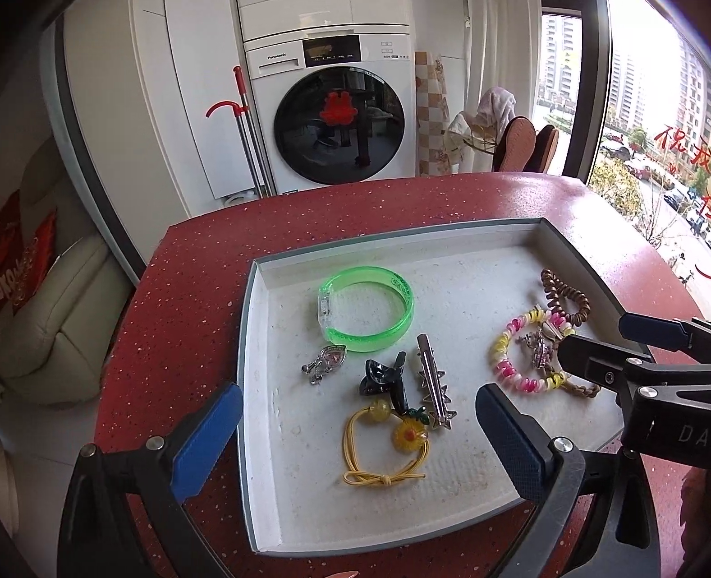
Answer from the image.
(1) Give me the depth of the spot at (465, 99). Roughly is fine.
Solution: Maybe 38 inches.
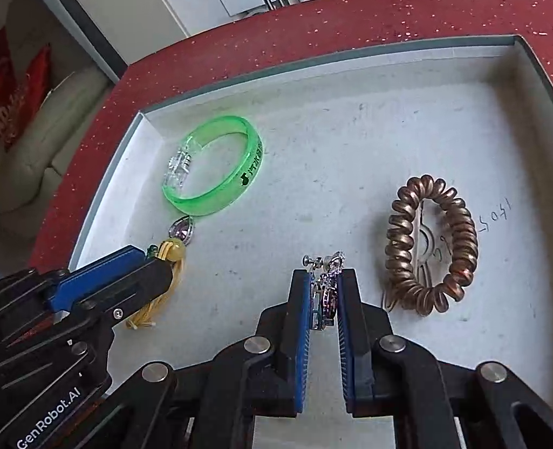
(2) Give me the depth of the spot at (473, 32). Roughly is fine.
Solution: Maybe 8 inches.
